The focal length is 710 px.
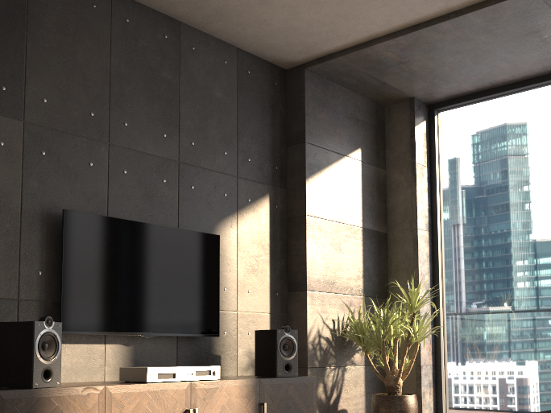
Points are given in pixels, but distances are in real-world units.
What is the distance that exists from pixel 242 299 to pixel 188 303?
2.05 feet

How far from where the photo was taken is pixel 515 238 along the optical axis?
6026 mm

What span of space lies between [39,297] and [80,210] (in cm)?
60

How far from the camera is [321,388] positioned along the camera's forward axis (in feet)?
18.1

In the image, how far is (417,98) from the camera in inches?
260

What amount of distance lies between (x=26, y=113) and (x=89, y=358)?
1475 mm

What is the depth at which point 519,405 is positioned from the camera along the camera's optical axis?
576 centimetres

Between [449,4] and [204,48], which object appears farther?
[204,48]

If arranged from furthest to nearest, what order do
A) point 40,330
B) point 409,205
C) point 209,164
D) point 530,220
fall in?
point 409,205 → point 530,220 → point 209,164 → point 40,330

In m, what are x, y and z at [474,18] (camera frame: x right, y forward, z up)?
(1.36, 5.07, 1.29)

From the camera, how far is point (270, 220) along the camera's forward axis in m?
5.63

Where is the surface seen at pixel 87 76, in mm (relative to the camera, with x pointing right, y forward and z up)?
(-1164, 4494, 800)

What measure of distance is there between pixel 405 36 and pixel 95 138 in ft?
7.83

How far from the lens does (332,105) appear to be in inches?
242

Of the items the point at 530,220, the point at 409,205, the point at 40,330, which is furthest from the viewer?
the point at 409,205

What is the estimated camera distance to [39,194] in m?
4.11

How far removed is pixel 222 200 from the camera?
207 inches

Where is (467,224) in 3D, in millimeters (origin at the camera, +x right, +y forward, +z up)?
(1700, 6336, -161)

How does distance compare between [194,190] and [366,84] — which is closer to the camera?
[194,190]

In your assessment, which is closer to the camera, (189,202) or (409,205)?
(189,202)

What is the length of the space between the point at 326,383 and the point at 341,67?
2.55 m

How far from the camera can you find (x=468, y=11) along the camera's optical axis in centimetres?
501

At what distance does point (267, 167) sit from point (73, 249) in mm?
1991
